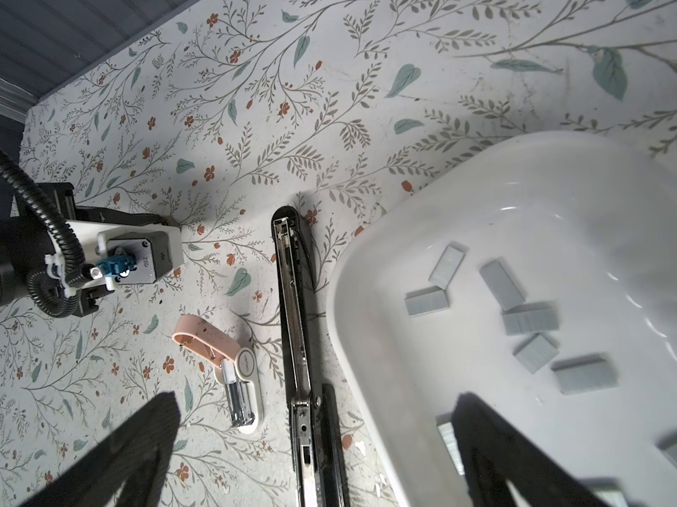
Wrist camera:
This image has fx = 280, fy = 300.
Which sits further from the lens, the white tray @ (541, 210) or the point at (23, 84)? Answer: the point at (23, 84)
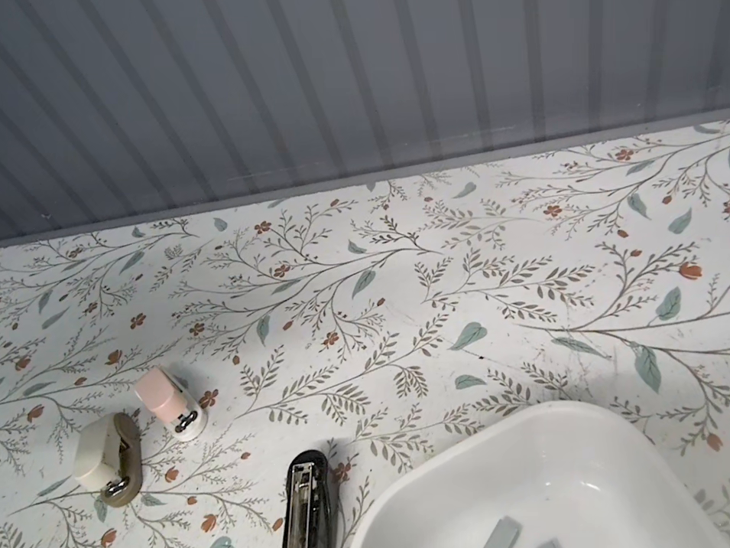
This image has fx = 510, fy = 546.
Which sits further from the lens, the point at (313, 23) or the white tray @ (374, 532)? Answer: the point at (313, 23)
